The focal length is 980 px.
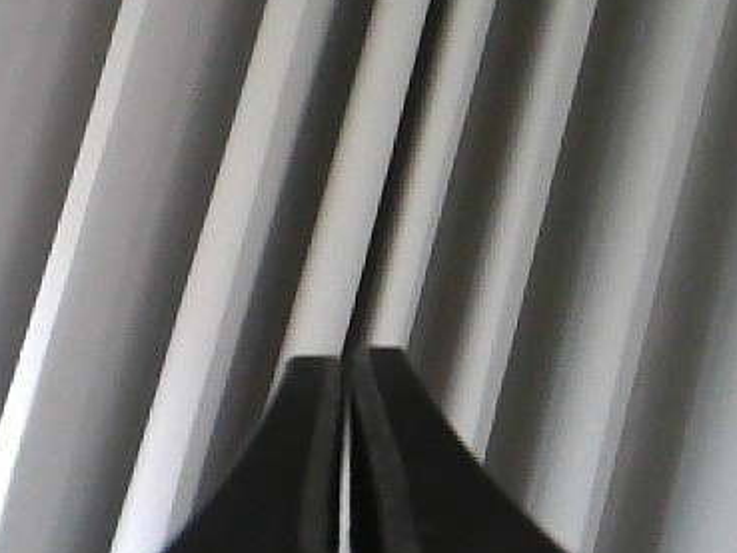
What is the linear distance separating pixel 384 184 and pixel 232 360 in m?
0.174

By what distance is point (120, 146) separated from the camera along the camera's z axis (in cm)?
74.1

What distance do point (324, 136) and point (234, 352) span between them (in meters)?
0.178

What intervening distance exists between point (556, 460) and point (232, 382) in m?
0.247

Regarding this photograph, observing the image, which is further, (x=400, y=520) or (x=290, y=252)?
(x=290, y=252)

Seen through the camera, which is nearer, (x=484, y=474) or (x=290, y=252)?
(x=484, y=474)

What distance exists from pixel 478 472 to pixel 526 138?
25.45 inches

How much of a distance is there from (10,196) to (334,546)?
746mm

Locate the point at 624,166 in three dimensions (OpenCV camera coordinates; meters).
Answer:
(0.190, -0.082, 0.726)

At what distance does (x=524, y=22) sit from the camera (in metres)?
0.718

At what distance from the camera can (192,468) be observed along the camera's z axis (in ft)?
2.441

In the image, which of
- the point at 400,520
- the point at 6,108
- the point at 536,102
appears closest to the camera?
the point at 400,520

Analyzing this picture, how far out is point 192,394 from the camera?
73.6 centimetres

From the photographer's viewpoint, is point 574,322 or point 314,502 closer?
point 314,502

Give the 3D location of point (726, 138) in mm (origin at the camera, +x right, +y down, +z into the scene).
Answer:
(270, -104, 738)

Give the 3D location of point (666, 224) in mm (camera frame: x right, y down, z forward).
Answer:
(216, -38, 713)

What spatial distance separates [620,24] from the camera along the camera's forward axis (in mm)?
727

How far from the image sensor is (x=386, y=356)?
4.43 inches

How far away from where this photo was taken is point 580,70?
74.7cm

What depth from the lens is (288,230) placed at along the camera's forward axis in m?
0.758

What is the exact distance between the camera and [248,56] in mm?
794

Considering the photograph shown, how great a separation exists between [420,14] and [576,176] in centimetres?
17.3

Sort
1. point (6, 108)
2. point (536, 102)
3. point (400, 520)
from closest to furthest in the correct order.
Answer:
1. point (400, 520)
2. point (536, 102)
3. point (6, 108)
